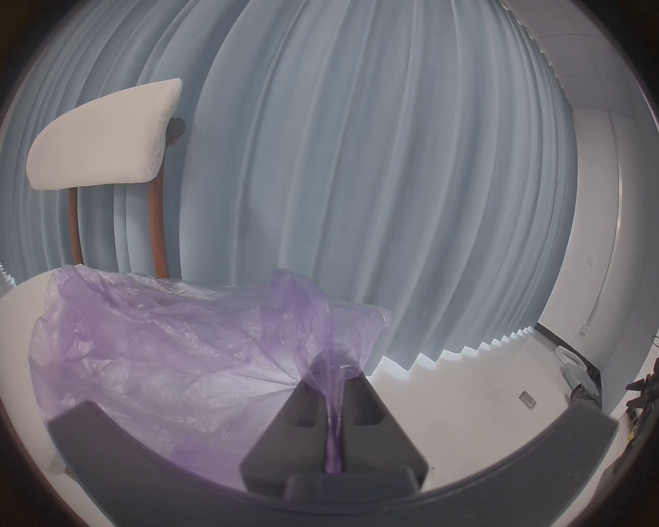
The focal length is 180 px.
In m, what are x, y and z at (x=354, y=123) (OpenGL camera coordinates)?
(0.063, 0.352, -0.371)

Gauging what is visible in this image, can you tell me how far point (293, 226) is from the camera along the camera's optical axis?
14.58 inches

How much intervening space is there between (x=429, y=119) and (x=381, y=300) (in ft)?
1.864

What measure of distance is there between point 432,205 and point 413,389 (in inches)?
28.44

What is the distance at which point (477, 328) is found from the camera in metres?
0.822

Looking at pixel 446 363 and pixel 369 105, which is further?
pixel 446 363

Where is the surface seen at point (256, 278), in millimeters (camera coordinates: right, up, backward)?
(-183, -37, -426)

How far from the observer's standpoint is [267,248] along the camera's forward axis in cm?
39.0

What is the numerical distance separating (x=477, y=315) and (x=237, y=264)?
3.596ft

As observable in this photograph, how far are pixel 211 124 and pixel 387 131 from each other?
1.224 ft

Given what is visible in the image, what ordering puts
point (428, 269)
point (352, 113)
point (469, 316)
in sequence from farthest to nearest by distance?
point (469, 316) > point (428, 269) > point (352, 113)

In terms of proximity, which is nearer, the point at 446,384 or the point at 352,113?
the point at 352,113

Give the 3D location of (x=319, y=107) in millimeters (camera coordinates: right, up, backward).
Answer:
(-21, 324, -295)

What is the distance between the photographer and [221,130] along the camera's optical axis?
0.280 metres

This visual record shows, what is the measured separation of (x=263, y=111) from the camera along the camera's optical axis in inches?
12.74

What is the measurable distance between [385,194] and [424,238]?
0.183 meters

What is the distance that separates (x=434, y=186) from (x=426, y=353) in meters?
0.779

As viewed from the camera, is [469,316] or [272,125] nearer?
[272,125]

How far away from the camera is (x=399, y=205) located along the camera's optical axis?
478 millimetres

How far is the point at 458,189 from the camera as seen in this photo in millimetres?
498

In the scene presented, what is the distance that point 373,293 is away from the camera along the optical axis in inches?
22.17

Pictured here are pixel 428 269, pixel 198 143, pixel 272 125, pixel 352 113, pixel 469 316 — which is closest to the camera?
pixel 198 143

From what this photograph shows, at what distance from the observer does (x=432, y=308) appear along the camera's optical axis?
59.8cm
